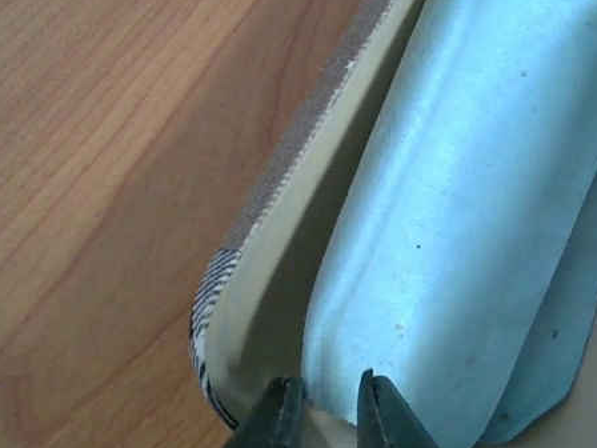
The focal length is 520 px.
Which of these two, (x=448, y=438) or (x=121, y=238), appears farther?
(x=121, y=238)

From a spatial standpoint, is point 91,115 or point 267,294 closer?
point 267,294

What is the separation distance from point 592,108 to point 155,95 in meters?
0.114

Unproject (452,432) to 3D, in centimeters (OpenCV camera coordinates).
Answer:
(3.4, 4.6, 11.3)

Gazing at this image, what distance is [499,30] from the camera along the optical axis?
0.121m

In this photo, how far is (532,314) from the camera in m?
0.120

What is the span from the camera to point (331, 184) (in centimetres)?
10.8

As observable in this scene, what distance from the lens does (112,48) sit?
14.8 centimetres

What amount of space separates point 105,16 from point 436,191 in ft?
0.348

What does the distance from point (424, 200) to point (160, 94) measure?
78 millimetres

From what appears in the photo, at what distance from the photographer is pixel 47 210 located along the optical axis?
0.449 feet

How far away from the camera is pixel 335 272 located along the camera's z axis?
0.344 ft

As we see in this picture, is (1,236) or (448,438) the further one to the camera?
(1,236)

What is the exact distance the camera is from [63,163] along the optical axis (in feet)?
0.459

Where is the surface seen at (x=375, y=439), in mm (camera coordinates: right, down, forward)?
(11, 30, 73)

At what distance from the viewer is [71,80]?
0.145 m

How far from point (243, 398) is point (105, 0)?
0.390ft

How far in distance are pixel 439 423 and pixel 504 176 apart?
2.30 inches

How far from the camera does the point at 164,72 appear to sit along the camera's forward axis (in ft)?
0.478

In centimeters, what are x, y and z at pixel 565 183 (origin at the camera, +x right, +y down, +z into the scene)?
(6.6, -1.0, 12.5)
